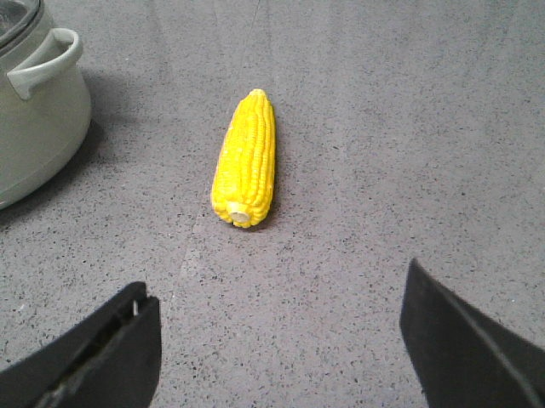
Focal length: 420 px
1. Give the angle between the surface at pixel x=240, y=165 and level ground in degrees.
3
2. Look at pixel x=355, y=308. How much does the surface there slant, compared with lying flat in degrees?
0
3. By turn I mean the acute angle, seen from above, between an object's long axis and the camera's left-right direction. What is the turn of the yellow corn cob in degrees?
84
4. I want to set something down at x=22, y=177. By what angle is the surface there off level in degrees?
87
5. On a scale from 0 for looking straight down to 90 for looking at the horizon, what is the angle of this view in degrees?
41
